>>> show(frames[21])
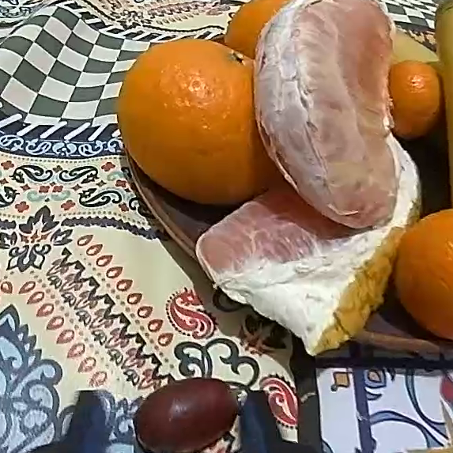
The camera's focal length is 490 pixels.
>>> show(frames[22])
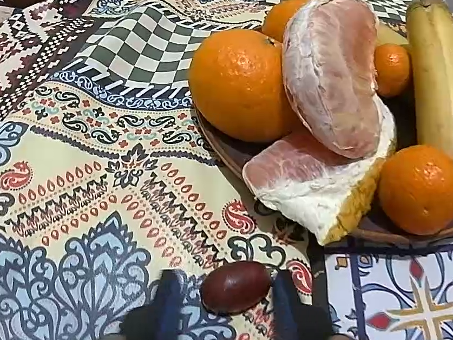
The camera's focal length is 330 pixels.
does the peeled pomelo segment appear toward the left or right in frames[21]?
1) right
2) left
1)
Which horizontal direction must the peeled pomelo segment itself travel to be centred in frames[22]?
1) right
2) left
2)
